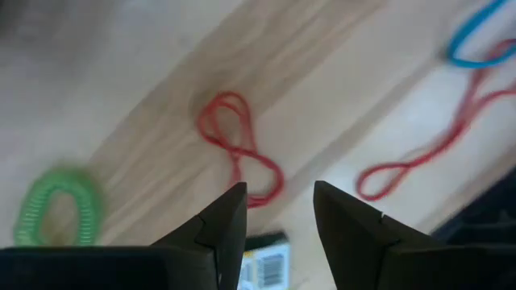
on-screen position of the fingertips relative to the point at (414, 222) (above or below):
above
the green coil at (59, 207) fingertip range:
12 centimeters
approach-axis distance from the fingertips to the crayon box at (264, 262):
4 centimeters
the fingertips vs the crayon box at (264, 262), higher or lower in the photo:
higher
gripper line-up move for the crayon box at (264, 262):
1 centimeter to the left, 8 centimeters down
